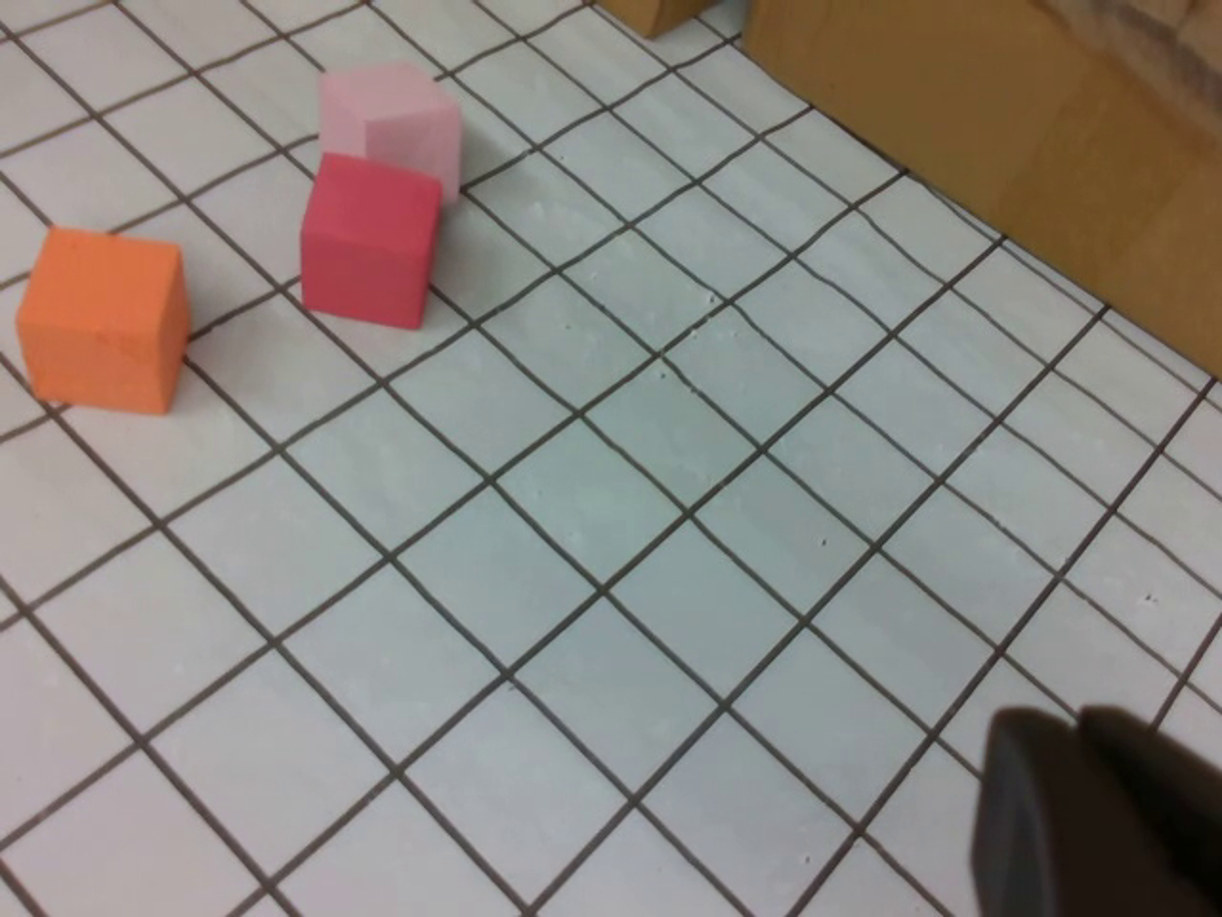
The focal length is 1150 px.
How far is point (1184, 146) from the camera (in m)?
0.394
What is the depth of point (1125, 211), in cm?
42.5
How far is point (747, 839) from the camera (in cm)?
30.6
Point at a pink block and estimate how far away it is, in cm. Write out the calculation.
Location: (394, 119)
Edge pixels: (320, 87), (461, 147)
Span in pixels = sqrt((461 - 320)^2 + (147 - 87)^2) = 153 px
Actual span ≈ 4.8 cm
Distance = focal length * actual span / span in pixels = 1150 * 4.8 / 153 = 36.1 cm
